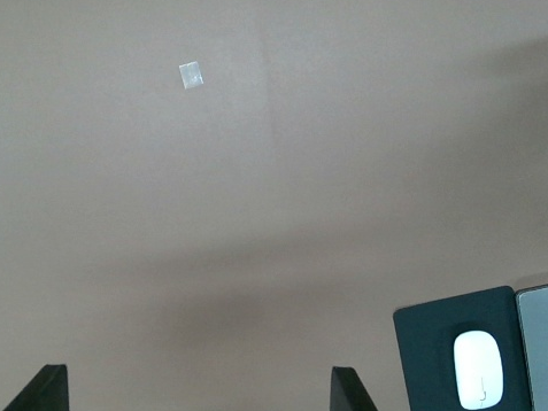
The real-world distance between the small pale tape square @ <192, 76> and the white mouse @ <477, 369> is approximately 21.2 inches.
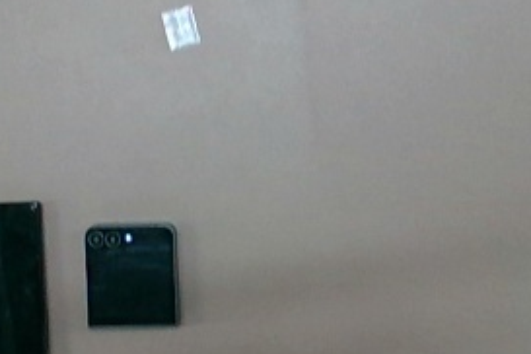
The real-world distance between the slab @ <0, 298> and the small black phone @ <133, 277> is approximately 4.2 inches.
